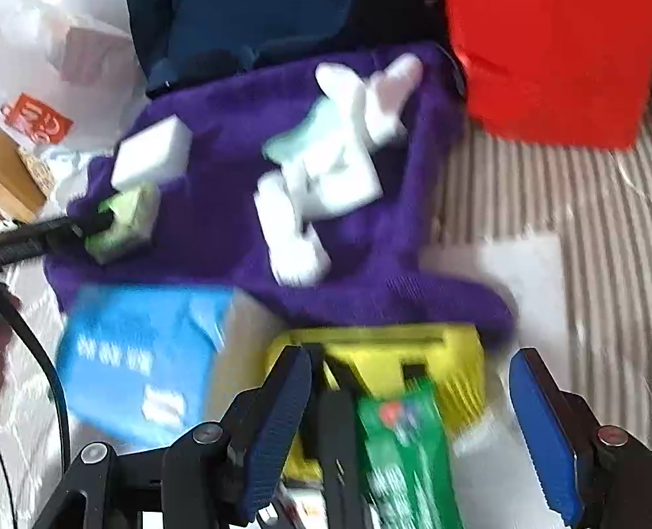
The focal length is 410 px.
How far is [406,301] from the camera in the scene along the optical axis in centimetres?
17.8

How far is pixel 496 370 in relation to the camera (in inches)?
6.87

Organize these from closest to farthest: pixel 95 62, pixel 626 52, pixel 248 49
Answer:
1. pixel 626 52
2. pixel 248 49
3. pixel 95 62

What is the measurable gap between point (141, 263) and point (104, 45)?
30.9cm

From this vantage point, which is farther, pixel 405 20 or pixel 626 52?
pixel 405 20

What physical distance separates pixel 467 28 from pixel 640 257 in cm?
15.6

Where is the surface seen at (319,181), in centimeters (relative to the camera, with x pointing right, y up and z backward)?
(-0.5, 5.2, -25.1)

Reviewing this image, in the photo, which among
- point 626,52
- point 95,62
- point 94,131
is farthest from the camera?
point 94,131

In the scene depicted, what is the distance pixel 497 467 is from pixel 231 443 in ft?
0.434

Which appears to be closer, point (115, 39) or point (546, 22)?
point (546, 22)

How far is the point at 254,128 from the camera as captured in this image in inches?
13.48

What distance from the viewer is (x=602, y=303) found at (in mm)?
168

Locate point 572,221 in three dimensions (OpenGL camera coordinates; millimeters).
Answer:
(136, 24, -195)

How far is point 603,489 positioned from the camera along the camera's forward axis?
0.178 ft

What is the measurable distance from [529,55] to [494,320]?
0.452 ft

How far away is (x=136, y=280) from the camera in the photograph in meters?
0.299

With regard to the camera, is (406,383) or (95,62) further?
(95,62)

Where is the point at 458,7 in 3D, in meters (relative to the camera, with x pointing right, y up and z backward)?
(0.062, 0.133, -0.171)

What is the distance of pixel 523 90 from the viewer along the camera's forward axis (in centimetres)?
19.1

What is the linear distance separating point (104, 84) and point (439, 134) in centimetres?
42.2

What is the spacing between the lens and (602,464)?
0.193 ft

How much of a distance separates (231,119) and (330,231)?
190 millimetres

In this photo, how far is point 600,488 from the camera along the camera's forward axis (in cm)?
5.5
